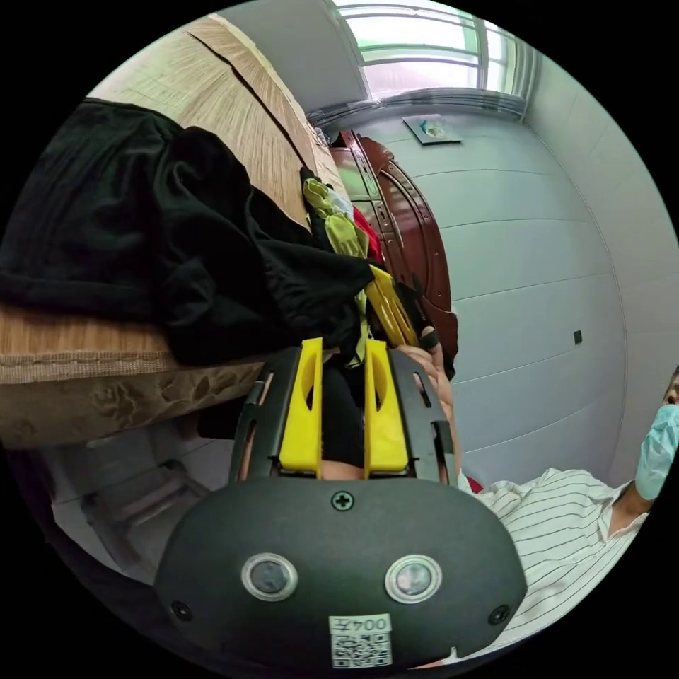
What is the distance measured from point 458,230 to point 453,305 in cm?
73.9

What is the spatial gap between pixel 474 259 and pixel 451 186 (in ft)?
2.887

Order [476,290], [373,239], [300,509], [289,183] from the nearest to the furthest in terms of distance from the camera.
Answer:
[300,509] → [289,183] → [373,239] → [476,290]

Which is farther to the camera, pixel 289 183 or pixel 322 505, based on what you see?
pixel 289 183

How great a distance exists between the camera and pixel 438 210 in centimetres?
151.9

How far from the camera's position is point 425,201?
1476mm

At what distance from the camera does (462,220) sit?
4.855ft

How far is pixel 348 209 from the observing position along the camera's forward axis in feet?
2.548

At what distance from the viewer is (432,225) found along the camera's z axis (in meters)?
1.473

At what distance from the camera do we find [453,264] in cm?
150.7

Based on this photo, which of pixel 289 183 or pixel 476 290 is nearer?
pixel 289 183

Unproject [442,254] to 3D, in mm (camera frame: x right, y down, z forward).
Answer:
(835, -770, 1467)

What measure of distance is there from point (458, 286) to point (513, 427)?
1.543 m

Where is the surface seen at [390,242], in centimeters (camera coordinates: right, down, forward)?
(35.3, -78.3, 138.7)

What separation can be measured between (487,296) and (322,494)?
6.292 ft

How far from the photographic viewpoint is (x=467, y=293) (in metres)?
1.489

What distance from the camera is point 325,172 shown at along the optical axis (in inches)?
45.62

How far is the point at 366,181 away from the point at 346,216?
3.867ft

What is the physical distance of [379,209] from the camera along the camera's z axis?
140.2cm

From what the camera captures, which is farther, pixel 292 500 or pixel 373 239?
pixel 373 239

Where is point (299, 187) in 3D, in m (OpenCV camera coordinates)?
(-0.170, -0.601, 0.611)

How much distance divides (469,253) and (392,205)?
32.20 inches

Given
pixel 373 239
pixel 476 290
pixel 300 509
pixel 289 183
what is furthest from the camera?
pixel 476 290
